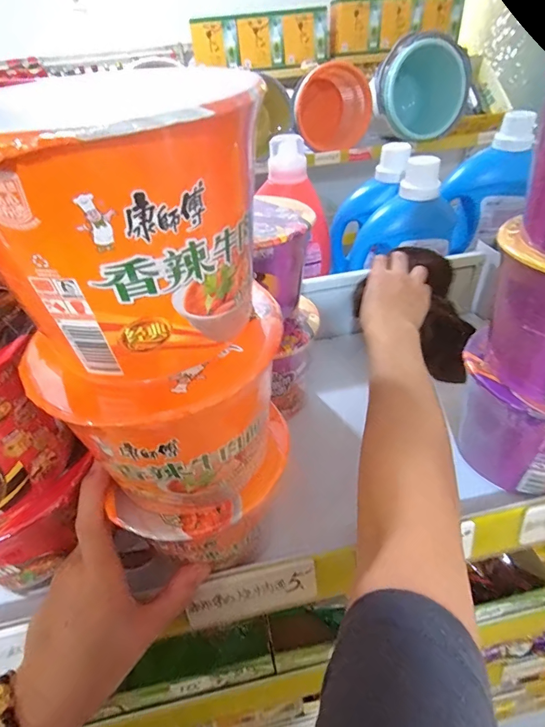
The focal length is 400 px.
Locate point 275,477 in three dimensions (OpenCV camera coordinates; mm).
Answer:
(2, 75, 262)

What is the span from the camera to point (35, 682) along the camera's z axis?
9.39 inches

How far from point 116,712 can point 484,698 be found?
19.10 inches

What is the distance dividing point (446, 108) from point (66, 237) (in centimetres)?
185.9

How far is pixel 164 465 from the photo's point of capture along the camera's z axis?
0.20m

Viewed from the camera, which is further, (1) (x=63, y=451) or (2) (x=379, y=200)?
(2) (x=379, y=200)

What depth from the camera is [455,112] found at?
4.954ft

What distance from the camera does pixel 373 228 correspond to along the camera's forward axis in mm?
652

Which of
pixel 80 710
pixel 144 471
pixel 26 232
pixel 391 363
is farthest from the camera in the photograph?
pixel 391 363

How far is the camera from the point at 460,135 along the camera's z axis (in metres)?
1.58

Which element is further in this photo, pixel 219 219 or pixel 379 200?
pixel 379 200

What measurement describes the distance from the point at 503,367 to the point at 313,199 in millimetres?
468

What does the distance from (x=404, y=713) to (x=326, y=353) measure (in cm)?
43.8

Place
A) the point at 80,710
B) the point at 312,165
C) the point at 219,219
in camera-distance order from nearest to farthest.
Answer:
1. the point at 219,219
2. the point at 80,710
3. the point at 312,165

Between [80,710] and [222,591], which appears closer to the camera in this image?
[80,710]

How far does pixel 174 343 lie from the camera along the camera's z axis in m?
0.17

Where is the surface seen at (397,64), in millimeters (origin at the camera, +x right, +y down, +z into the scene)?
(440, -1054, 1408)

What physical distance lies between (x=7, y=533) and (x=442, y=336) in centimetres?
47.5

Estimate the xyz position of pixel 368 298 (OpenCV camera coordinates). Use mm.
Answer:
(106, -72, 441)

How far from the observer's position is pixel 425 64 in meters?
1.47

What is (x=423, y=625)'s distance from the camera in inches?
7.09

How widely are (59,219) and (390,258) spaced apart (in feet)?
1.43

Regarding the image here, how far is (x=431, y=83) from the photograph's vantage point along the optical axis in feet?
4.93
